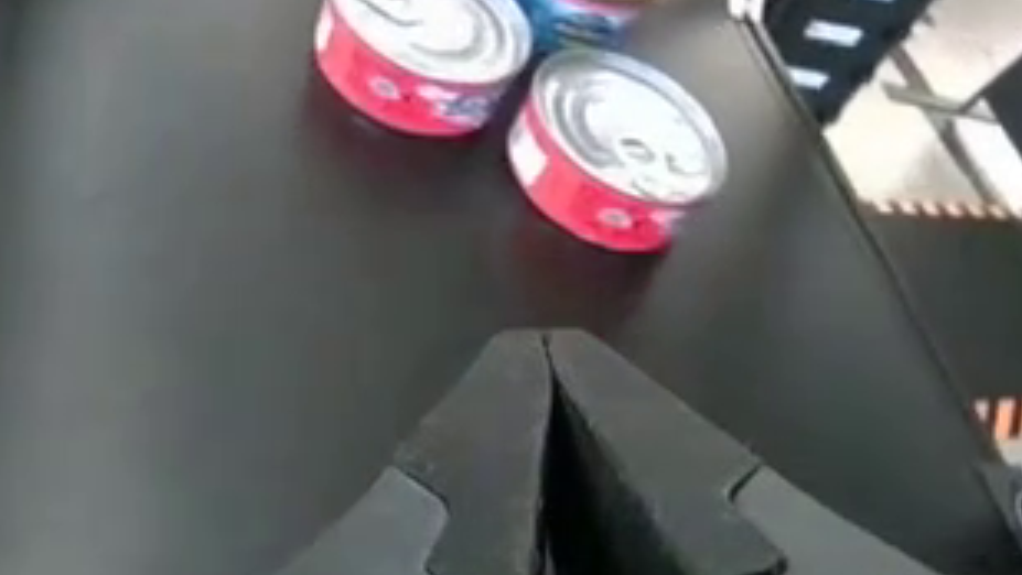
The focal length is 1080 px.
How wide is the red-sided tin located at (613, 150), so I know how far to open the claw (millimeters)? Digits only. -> 77
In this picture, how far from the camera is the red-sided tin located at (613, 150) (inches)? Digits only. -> 16.7
